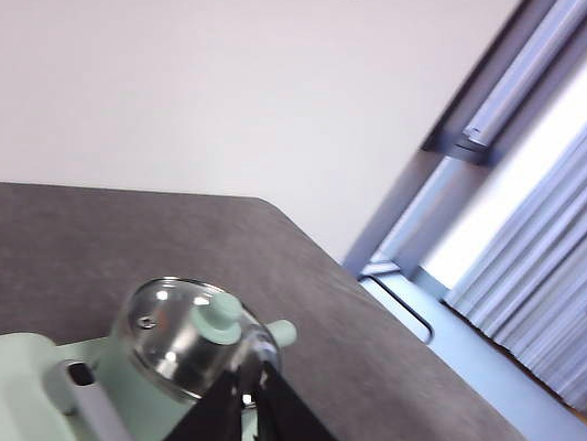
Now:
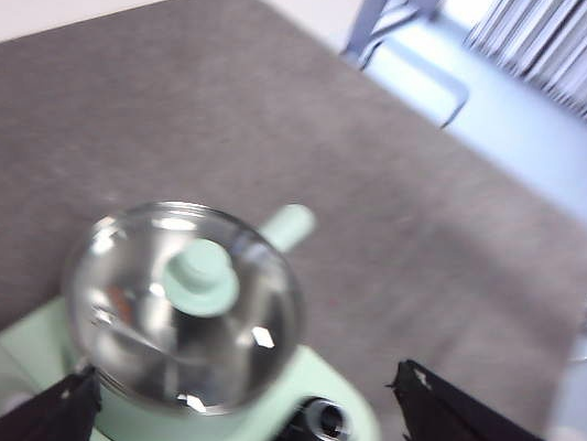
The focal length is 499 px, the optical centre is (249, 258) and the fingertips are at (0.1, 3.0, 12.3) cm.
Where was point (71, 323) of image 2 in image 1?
[122, 323]
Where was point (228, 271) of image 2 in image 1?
[239, 321]
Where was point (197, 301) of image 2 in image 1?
[214, 332]
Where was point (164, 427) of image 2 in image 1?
[166, 408]
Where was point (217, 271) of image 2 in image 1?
[233, 316]
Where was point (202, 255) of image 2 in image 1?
[226, 302]
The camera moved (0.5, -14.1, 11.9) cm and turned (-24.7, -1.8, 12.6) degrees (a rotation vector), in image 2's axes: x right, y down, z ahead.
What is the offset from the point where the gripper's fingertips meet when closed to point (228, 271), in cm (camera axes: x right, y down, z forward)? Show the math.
Match in image 1: (239, 321)
Lens distortion: small
Without the rotation = (239, 321) rotated by (24.7, 1.8, -12.6) degrees = (245, 101)
Parallax in y = 101 − 271 = -170 px
Pixels from centre = 101 − 258 = -157 px
Depth = (focal length × move down − pixels from centre × move ahead) / parallax = (499 × (-14.1) − (-157) × 11.9) / (-170) = (-7035.9 − (-1868.3)) / (-170) = -5167.6 / (-170) = 30.4 cm
Right of the camera = (x − centre x) × depth / focal length = (228 − 249) × 30.4 / 499 = -1.3 cm
Down from the camera = (y − centre y) × depth / focal length = (271 − 258) × 30.4 / 499 = 0.8 cm
From the fingertips = (right, down, depth) − fingertips = (-1.3, 0.8, 30.4) − (0.1, 3.0, 12.3) = (-1.4, -2.2, 18.1) cm
If I closed now, would that point be between the fingertips? no
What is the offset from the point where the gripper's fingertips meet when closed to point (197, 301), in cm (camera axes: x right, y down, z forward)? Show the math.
Match in image 1: (214, 332)
Lens distortion: small
Without the rotation = (214, 332) rotated by (24.7, 1.8, -12.6) degrees = (222, 119)
Parallax in y = 119 − 301 = -182 px
Pixels from centre = 119 − 258 = -139 px
Depth = (focal length × move down − pixels from centre × move ahead) / parallax = (499 × (-14.1) − (-139) × 11.9) / (-182) = (-7035.9 − (-1654.1)) / (-182) = -5381.8 / (-182) = 29.6 cm
Right of the camera = (x − centre x) × depth / focal length = (197 − 249) × 29.6 / 499 = -3.1 cm
Down from the camera = (y − centre y) × depth / focal length = (301 − 258) × 29.6 / 499 = 2.6 cm
From the fingertips = (right, down, depth) − fingertips = (-3.1, 2.6, 29.6) − (0.1, 3.0, 12.3) = (-3.2, -0.4, 17.3) cm
If I closed now, would that point be between the fingertips? no
